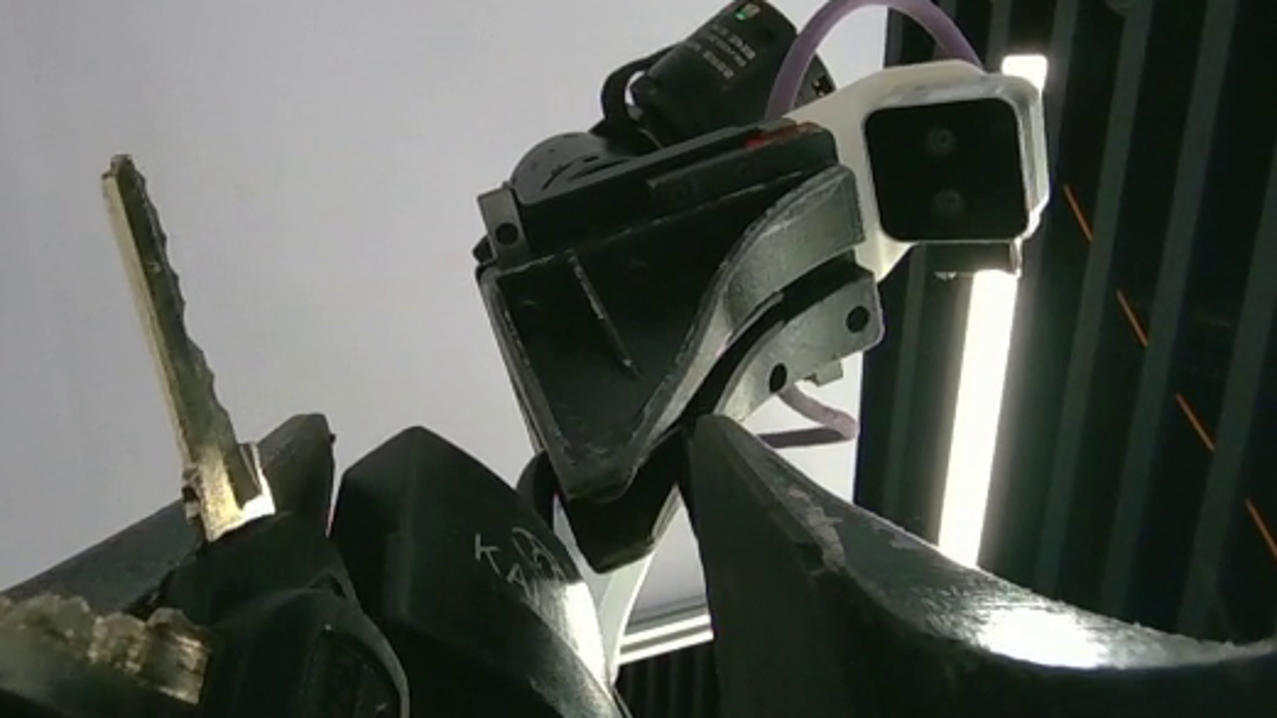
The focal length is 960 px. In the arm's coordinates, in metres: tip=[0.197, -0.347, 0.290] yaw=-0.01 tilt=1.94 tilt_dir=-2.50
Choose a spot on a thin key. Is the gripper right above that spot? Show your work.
Thin key: pixel (224, 481)
Going straight down, the gripper lands at: (430, 448)
Gap right in the picture ≈ 0.026 m (as if seen from straight overhead; perspective puts the point's pixel left of the landing spot)
Gap up in the picture ≈ -0.014 m
Picture right, in the arm's axes = (cos(yaw), sin(yaw)) = (cos(-0.01), sin(-0.01)) = (1.000, -0.010)
Picture up, in the arm's axes = (-sin(yaw), cos(yaw)) = (0.010, 1.000)
Move = gap right * picture right + gap up * picture up = 0.026 * (1.000, -0.010) + (-0.014) * (0.010, 1.000) = (0.026, -0.014) m
New position = tip + move = (0.197, -0.347) + (0.026, -0.014) = (0.223, -0.361) m
Distance to move = sqrt(0.026^2 + (-0.014)^2) = 0.030 m
Lined up (within 0.02 m)? 0.030 >= 0.02, so no
